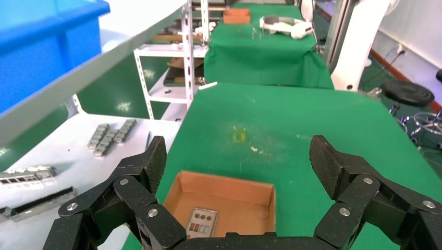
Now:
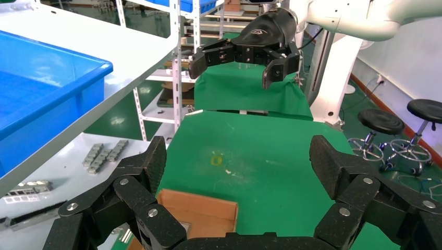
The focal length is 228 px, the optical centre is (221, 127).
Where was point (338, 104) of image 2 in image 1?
[358, 77]
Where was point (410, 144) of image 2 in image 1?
[437, 117]
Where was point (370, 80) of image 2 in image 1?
[388, 51]
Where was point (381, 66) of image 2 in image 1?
[402, 34]
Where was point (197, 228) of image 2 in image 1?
[225, 217]
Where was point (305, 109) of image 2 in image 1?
[326, 80]
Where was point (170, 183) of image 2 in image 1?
[188, 163]
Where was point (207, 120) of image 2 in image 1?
[223, 93]
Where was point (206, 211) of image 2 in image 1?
[234, 196]
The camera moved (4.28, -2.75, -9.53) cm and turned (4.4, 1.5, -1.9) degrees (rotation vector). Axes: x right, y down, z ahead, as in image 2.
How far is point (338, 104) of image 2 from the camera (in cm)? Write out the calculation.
In image 1: (358, 77)
Lens distortion: small
With the camera's turn undone = (358, 77) rotated by (-4.4, -1.5, 1.9) degrees = (350, 100)
Parallax in x = 350 - 338 = 12 px
Pixels from centre = 350 - 221 = 129 px
Depth = (focal length * move right - pixels from centre * move ahead) / parallax = (228 * 4.28 - 129 * (-9.53)) / 12 = (975.84 - (-1229.37)) / 12 = 2205.21 / 12 = 183.8 cm
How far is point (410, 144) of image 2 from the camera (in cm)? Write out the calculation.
In image 1: (437, 117)
Lens distortion: small
With the camera's turn undone = (437, 117) rotated by (-4.4, -1.5, 1.9) degrees = (426, 141)
Parallax in x = 426 - 410 = 16 px
Pixels from centre = 426 - 221 = 205 px
Depth = (focal length * move right - pixels from centre * move ahead) / parallax = (228 * 4.28 - 205 * (-9.53)) / 16 = (975.84 - (-1953.65)) / 16 = 2929.49 / 16 = 183.1 cm
